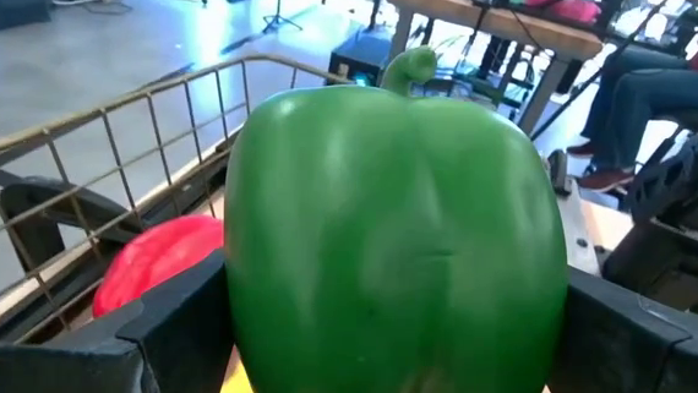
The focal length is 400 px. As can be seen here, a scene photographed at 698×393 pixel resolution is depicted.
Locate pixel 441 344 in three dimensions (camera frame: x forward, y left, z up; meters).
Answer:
(0.071, -0.017, -0.027)

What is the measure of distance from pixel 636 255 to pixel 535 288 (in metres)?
0.29

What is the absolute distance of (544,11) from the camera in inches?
42.28

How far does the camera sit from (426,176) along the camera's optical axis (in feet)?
0.24

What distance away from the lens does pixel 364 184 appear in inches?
2.82

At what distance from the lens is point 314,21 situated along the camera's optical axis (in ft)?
12.26

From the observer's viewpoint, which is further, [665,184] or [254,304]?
[665,184]

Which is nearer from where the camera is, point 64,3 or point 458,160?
point 458,160

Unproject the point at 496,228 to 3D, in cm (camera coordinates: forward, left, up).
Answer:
(7.2, -2.7, -0.6)

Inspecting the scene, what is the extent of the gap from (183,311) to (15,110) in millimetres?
2410

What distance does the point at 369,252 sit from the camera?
0.230ft

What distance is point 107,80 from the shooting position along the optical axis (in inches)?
89.50

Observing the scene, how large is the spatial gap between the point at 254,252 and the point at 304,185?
0.02 meters

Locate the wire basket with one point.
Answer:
[93,169]

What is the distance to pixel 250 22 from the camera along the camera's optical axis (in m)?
3.50

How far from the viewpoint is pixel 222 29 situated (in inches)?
127.97

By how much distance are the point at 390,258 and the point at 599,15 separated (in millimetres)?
1286

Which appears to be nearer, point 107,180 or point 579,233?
point 579,233
